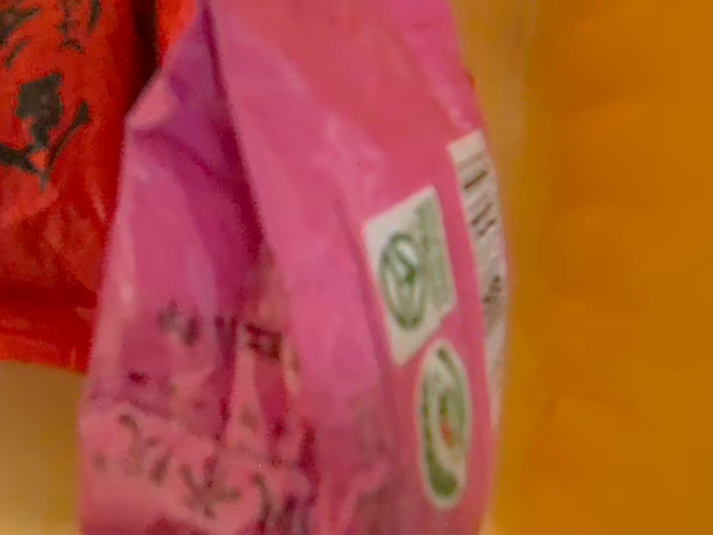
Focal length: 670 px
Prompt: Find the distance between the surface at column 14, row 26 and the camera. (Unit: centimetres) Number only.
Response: 9

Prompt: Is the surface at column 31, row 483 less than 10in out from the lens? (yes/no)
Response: Yes

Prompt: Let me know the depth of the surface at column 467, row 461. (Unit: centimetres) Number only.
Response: 7

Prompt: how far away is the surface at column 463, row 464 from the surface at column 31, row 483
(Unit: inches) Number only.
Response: 4

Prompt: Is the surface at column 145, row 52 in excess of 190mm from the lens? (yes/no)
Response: No

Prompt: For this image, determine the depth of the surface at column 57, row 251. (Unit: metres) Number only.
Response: 0.09

